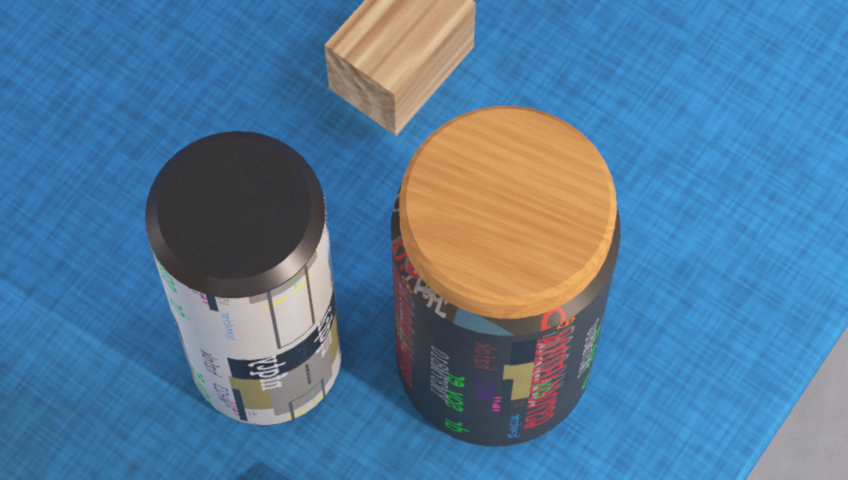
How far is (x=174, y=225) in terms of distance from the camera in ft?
1.990

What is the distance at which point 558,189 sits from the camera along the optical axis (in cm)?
60.5

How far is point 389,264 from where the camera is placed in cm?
74.6

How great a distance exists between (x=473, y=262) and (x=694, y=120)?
0.649 ft

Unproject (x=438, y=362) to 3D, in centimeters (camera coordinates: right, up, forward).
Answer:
(0.5, -3.8, 65.1)

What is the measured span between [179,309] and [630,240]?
0.189 m

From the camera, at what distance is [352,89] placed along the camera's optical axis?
2.483ft

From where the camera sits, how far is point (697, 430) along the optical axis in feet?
2.371

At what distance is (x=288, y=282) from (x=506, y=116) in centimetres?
8.0

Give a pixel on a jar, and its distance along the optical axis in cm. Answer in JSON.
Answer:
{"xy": [501, 273], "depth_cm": 59.5}

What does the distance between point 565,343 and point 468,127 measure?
0.242 ft

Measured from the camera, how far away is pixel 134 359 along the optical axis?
733mm

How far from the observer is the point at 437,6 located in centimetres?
74.6

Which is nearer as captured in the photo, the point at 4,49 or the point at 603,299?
the point at 603,299

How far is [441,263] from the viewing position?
59.6 cm

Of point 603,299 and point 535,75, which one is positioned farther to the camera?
point 535,75

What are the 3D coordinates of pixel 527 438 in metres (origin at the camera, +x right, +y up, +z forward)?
(0.035, -0.068, 0.712)

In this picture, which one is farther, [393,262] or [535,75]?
[535,75]
